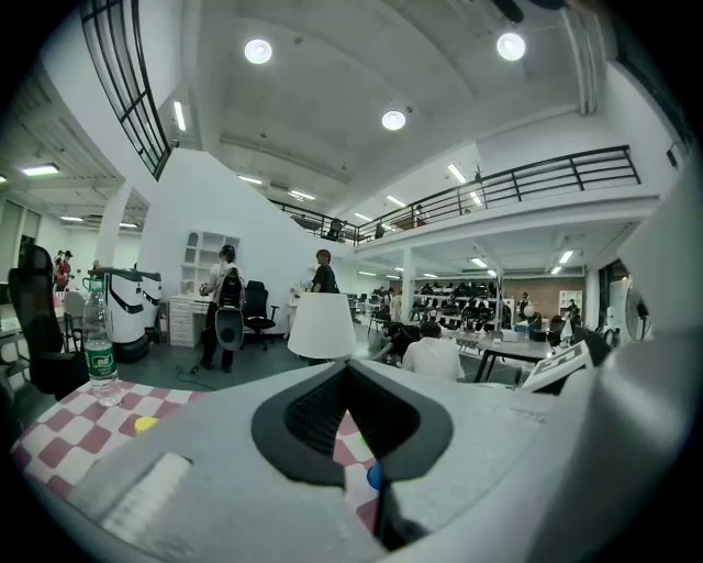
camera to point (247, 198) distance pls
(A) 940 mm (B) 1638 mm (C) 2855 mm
C
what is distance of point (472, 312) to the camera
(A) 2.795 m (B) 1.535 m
A
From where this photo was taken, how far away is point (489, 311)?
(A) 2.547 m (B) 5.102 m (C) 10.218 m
A
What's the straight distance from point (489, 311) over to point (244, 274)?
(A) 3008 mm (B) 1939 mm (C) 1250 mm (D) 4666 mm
D
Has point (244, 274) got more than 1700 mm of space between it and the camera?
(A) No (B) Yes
B
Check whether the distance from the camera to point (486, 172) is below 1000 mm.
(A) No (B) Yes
A
